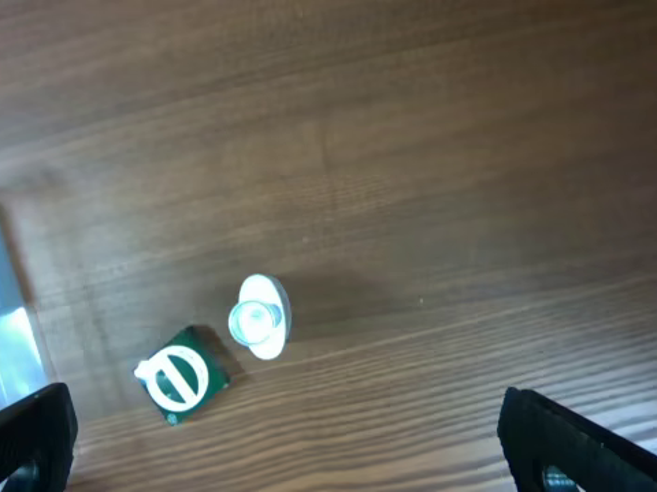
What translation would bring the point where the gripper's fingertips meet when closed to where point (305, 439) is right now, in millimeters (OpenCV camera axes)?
(-14, 141, 308)

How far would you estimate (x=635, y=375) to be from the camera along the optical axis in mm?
411

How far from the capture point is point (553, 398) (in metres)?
0.409

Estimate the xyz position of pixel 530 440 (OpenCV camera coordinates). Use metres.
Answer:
(0.038, 0.037, 0.087)

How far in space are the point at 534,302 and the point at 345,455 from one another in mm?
220

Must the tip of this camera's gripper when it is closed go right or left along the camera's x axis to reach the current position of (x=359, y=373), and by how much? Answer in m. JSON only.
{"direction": "right", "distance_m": 0.034}

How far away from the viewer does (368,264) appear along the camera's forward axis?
0.415m

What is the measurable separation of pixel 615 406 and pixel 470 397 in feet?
0.418

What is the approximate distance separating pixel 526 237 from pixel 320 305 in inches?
7.83

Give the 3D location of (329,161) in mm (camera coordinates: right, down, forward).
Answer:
(0, -80, 422)

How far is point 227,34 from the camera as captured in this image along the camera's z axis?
0.431 metres

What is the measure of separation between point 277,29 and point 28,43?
10.03 inches

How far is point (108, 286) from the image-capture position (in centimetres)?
41.0

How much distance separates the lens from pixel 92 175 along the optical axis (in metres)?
0.418

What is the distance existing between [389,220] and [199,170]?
187 mm

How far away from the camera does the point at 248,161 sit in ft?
1.382

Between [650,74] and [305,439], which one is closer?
[305,439]

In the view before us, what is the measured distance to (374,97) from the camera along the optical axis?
16.85 inches

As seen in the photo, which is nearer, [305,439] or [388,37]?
[305,439]

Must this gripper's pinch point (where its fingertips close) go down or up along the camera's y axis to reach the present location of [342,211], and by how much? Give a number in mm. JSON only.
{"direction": "up", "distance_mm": 67}

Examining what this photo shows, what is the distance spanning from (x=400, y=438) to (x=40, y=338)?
350 millimetres

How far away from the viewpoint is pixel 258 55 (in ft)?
1.410

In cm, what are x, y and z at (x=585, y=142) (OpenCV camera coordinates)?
(23.8, -9.6, 42.7)

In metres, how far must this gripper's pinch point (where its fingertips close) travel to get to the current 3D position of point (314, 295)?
0.318
